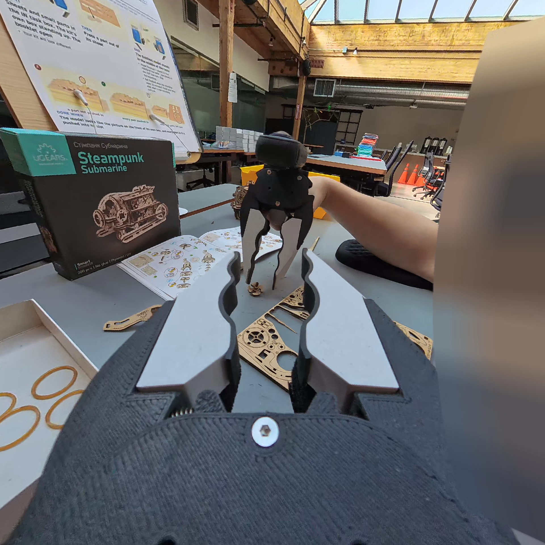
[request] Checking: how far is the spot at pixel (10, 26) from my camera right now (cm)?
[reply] 28.6 cm.
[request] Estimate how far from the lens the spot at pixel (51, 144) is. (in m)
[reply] That's 0.242 m.
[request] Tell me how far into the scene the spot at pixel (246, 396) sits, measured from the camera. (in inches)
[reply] That's 7.8 in.
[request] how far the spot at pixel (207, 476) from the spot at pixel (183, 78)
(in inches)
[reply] Somewhere around 265.2 in.
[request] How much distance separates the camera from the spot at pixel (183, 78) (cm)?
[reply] 493.2 cm, roughly.
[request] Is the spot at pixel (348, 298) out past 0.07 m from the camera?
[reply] yes
